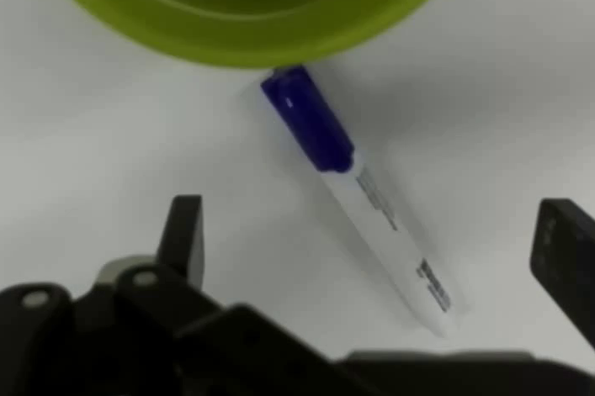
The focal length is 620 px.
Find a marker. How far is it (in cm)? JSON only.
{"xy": [419, 276], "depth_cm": 24.7}
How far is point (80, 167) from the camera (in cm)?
21.9
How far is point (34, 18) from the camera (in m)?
0.197
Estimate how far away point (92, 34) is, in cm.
20.0
